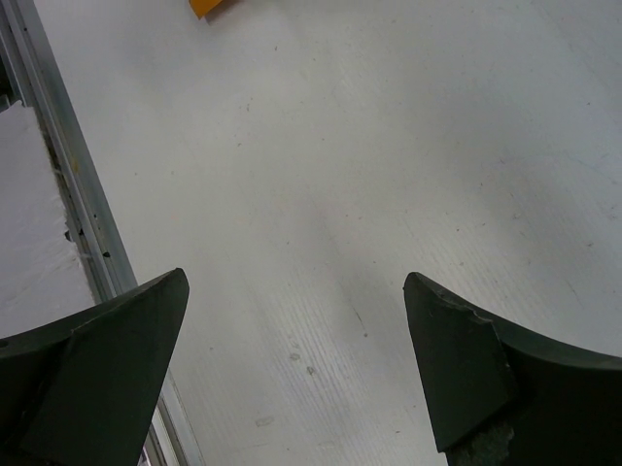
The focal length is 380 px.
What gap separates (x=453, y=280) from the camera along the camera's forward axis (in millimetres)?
262

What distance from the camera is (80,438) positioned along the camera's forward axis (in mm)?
82

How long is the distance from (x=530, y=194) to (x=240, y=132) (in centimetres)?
22.7

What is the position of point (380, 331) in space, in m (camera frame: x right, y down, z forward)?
(0.049, 0.066, 0.269)

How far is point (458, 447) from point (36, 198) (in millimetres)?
416

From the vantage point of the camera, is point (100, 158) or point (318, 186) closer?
point (318, 186)

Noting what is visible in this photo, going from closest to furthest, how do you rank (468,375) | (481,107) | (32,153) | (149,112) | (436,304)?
1. (468,375)
2. (436,304)
3. (481,107)
4. (149,112)
5. (32,153)

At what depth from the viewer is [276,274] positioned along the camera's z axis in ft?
0.967

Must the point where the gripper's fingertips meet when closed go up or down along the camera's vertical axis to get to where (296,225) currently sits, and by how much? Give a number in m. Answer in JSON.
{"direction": "up", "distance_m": 0.027}

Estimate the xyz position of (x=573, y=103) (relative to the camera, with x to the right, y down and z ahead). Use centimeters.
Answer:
(18.1, -9.4, 26.0)

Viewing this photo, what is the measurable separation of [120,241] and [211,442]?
0.610 feet

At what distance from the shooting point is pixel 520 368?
0.227 feet

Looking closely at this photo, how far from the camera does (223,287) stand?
11.97 inches

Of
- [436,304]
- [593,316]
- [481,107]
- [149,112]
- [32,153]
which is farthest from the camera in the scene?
[32,153]

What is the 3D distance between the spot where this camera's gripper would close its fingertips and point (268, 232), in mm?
156

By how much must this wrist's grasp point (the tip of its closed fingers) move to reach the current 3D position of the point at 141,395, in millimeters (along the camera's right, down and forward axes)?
(-44, 30, -38)

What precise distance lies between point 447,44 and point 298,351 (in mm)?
259

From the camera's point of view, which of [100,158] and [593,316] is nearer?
[593,316]

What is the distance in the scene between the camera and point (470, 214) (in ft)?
0.872

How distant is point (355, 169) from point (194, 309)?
16.9 cm

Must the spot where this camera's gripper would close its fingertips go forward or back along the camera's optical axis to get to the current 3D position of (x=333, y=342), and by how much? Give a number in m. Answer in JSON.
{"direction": "forward", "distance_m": 0.127}

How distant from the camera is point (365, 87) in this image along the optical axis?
0.300 m

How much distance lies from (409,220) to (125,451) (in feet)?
0.733

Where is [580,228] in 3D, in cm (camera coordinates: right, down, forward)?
(17.7, -0.7, 24.7)

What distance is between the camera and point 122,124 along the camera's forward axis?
0.356 metres

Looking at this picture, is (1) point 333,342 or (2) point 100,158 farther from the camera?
(2) point 100,158

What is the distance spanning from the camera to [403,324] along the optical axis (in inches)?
10.47
